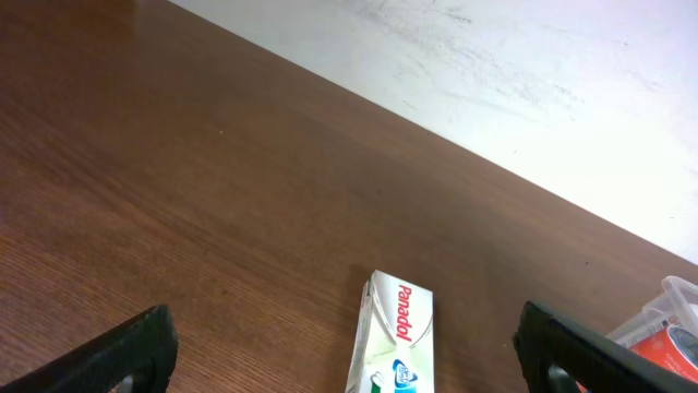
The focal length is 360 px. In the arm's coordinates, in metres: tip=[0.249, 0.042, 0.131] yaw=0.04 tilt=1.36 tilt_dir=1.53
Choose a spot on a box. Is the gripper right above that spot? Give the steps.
Box: at (390, 367)
Going straight down, the gripper lands: below the image
Gap right in the image ≈ 0.073 m
Gap up in the image ≈ 0.053 m
Image right, in the arm's axes = (cos(yaw), sin(yaw)) = (cos(0.04), sin(0.04)) = (0.999, 0.040)
Image up, in the arm's axes = (-sin(yaw), cos(yaw)) = (-0.040, 0.999)
Move = gap right × image right + gap up × image up = 0.073 × (0.999, 0.040) + 0.053 × (-0.040, 0.999) = (0.071, 0.056) m
Goal = tip + move = (0.249, 0.042) + (0.071, 0.056) = (0.320, 0.098) m
Length of the move = √(0.071² + 0.056²) = 0.090 m
Lined up (within 0.02 m)? 0.090 ≥ 0.02, so no
